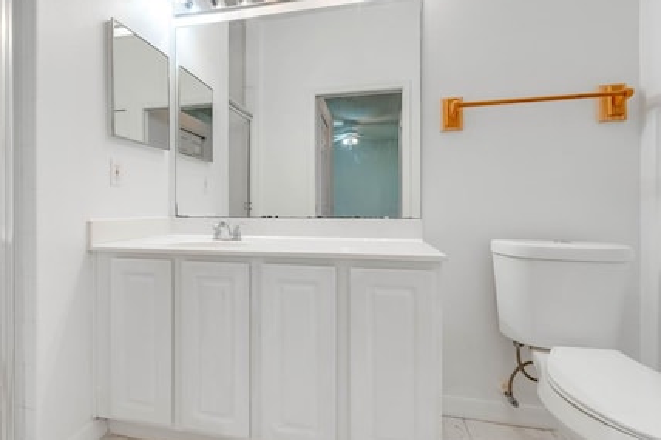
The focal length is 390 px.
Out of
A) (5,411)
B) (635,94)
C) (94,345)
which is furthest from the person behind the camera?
(635,94)

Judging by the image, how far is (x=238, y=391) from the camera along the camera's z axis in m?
1.27

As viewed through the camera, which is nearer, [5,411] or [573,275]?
[5,411]

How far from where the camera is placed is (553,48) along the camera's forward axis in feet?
5.39

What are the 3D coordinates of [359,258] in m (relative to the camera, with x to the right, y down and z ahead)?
(0.08, 0.12, 1.21)

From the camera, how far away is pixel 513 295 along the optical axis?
1.49 m

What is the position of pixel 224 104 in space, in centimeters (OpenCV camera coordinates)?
(-53, -57, 181)

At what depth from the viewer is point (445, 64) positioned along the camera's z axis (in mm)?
1700

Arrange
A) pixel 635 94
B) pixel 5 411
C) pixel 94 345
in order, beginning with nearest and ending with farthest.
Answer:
pixel 5 411
pixel 94 345
pixel 635 94

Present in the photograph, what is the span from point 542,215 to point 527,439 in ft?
2.85

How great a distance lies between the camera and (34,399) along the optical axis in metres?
1.14

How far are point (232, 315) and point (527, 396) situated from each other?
126 centimetres

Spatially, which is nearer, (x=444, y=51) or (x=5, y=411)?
(x=5, y=411)

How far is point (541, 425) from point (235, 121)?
1840 mm

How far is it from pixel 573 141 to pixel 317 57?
3.64 feet

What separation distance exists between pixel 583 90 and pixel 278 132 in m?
1.25

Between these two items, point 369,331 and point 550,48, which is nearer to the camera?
point 369,331

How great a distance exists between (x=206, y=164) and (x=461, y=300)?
133 cm

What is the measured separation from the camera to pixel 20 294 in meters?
1.13

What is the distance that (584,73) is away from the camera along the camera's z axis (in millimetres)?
1633

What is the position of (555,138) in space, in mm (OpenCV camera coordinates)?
(885, -334, 1650)

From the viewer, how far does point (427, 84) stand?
5.61ft

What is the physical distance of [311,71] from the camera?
1734mm
